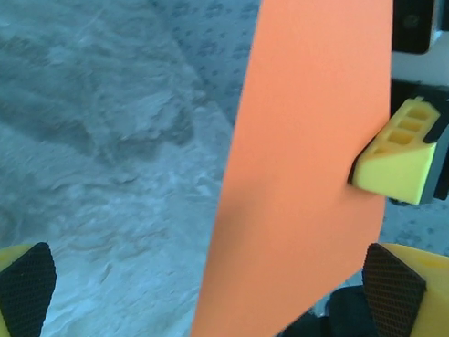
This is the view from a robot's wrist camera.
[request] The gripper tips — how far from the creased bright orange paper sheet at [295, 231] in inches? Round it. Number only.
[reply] 3
